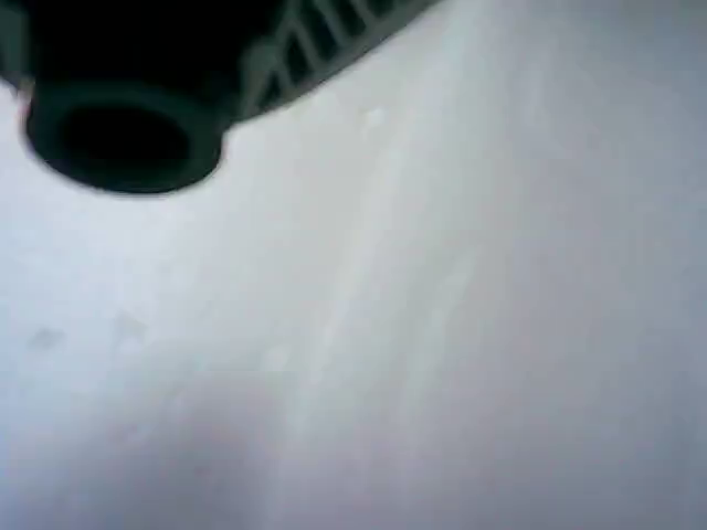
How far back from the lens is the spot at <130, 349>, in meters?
0.21 m

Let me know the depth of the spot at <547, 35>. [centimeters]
18 cm

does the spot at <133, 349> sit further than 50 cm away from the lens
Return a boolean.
False

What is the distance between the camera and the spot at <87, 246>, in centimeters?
20 cm

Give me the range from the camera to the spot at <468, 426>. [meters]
0.22 m

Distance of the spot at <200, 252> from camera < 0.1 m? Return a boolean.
False

